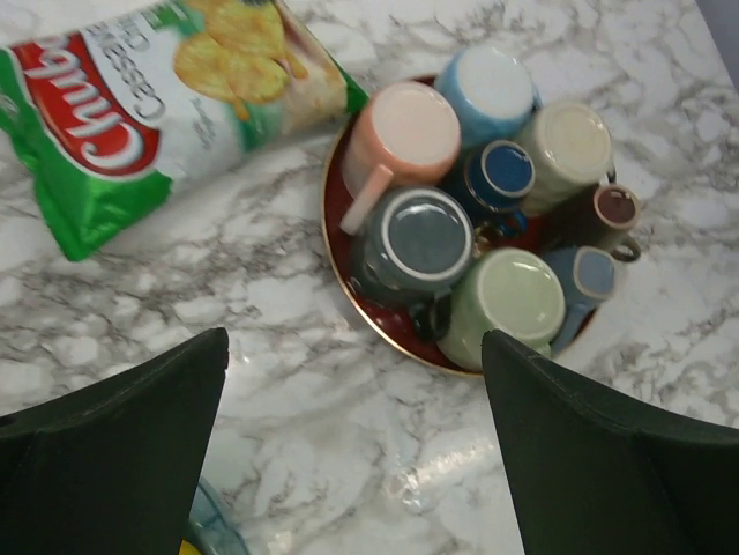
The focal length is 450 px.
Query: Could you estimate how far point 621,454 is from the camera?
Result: 6.6 centimetres
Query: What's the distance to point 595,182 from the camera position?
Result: 39.7 centimetres
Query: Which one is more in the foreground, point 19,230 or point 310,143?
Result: Point 19,230
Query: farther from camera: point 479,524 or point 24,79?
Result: Point 479,524
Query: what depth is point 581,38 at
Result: 54.9 centimetres
